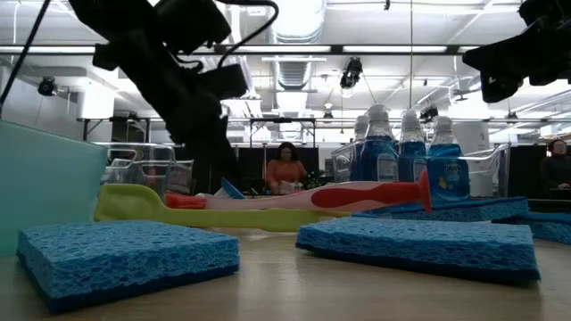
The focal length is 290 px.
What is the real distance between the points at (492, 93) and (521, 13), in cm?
10.4
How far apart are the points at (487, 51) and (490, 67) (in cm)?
1.9
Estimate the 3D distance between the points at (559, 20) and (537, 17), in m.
0.033
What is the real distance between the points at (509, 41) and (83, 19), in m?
0.478
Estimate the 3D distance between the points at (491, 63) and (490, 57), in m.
0.007
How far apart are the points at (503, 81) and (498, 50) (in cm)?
4.6
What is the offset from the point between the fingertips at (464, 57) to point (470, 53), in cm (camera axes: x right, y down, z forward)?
0.4, -0.3, -0.6
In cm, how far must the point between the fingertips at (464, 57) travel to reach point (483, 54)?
1.8
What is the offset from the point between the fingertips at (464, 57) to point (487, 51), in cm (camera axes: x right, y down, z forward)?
2.0, -0.3, -1.1
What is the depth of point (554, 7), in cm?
33.0
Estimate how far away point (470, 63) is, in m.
0.345
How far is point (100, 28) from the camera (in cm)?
33.4
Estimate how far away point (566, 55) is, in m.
0.304
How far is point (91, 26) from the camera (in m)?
0.329
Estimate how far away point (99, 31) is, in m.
0.340
